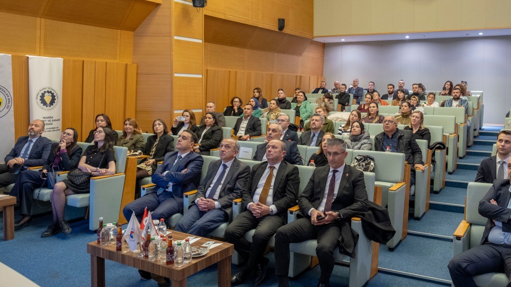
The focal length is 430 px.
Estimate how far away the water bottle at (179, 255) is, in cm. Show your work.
Opposite edges: (179, 240), (179, 266)
Real size ≈ 16.0 cm
Size in pixels = 266 - 240 = 26 px
Depth = focal length × real size / size in pixels = 430 × 16.0 / 26 = 264.6 cm
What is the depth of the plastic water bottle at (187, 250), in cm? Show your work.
Opposite edges: (186, 237), (188, 262)
Real size ≈ 15.3 cm
Size in pixels = √((188 - 186)² + (262 - 237)²) = 25 px
Depth = focal length × real size / size in pixels = 430 × 15.3 / 25 = 263.2 cm
